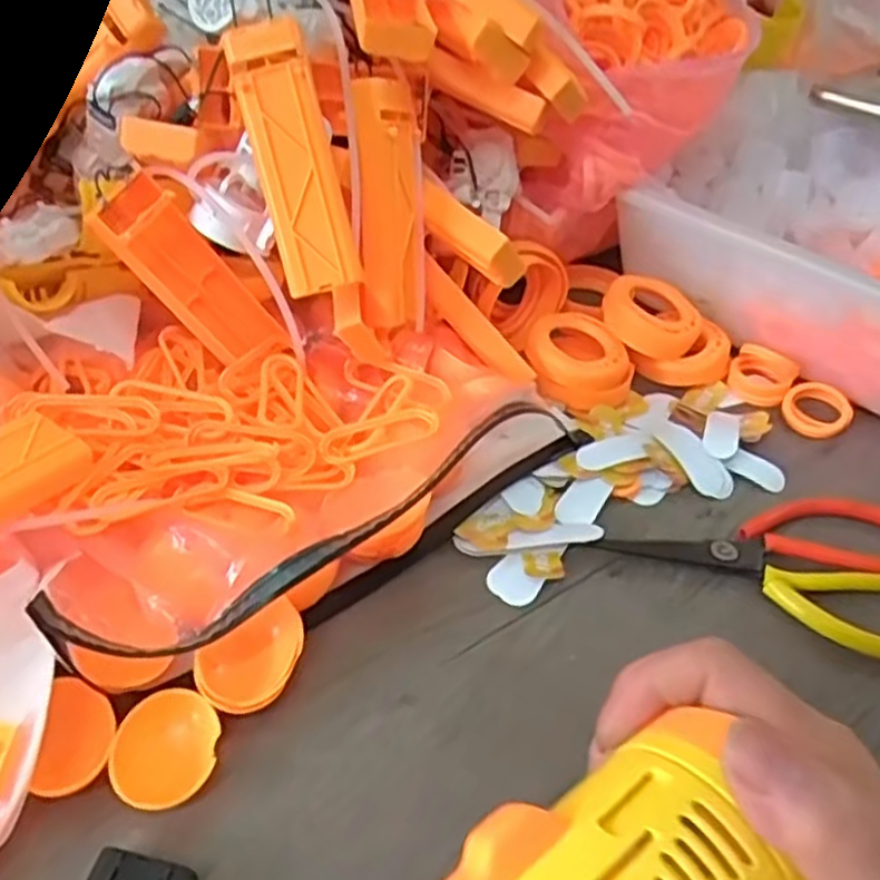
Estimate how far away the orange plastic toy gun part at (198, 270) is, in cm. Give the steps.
Edges: (126, 184), (284, 346)
Actual size ≈ 10.5 cm
Size in pixels = sqrt((284 - 126)^2 + (346 - 184)^2) = 226 px
Focal length ≈ 840 px
Depth = focal length * actual size / size in pixels = 840 * 10.5 / 226 = 39.0 cm
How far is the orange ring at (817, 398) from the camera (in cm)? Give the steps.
Edges: (780, 410), (854, 410)
Actual size ≈ 4.1 cm
Size in pixels = 854 - 780 = 74 px
Depth = focal length * actual size / size in pixels = 840 * 4.1 / 74 = 46.5 cm
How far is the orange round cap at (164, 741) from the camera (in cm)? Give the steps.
Edges: (164, 689), (164, 810)
Actual size ≈ 4.2 cm
Size in pixels = 810 - 689 = 121 px
Depth = focal length * actual size / size in pixels = 840 * 4.2 / 121 = 29.2 cm
